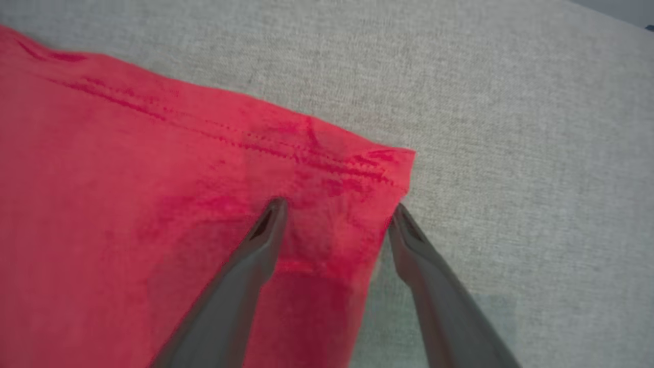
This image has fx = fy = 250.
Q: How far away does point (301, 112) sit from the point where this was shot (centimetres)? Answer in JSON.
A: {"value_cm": 9.9}
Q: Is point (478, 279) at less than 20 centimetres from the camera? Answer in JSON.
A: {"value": true}
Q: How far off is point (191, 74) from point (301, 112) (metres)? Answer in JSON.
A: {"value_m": 0.045}
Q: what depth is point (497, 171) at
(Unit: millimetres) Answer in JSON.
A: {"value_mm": 105}
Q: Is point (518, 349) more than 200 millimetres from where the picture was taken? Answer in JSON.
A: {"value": false}
